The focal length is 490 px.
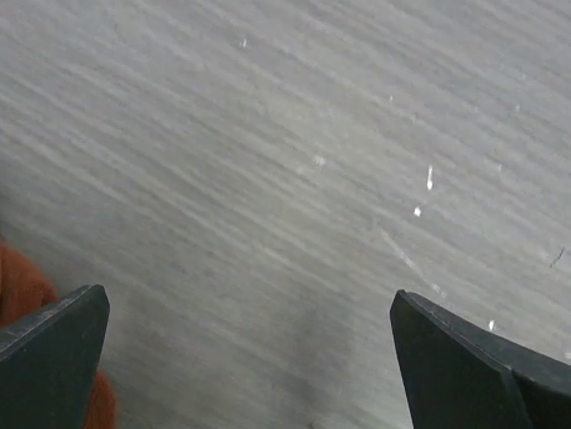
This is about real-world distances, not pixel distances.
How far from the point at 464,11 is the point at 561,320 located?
0.155 meters

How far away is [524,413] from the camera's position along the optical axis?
0.078 metres

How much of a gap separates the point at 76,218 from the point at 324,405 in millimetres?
115

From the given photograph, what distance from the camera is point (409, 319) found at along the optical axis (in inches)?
5.29

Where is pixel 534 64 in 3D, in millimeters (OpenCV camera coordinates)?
(123, -74, 254)

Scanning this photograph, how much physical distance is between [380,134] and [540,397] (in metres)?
0.159

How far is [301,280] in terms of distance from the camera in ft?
0.627

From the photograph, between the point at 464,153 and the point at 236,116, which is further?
the point at 464,153

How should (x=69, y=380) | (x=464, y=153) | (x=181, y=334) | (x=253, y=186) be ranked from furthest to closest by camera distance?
1. (x=464, y=153)
2. (x=253, y=186)
3. (x=181, y=334)
4. (x=69, y=380)

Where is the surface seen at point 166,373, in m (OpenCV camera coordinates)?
(-0.042, 0.056, 0.169)

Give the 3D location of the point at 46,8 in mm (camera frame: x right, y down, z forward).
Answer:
(-100, -86, 203)

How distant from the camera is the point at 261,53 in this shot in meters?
0.220

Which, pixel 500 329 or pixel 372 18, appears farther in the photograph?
pixel 372 18

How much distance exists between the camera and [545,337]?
0.681 ft

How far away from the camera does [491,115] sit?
0.238m

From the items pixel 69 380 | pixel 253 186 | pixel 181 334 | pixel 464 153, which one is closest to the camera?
pixel 69 380

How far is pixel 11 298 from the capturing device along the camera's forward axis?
0.144 meters

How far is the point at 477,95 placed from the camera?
240 mm

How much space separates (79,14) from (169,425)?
0.557ft

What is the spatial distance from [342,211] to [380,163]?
0.030m

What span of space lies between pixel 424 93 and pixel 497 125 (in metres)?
0.038

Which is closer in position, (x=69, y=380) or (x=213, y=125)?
(x=69, y=380)

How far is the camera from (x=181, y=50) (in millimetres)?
211
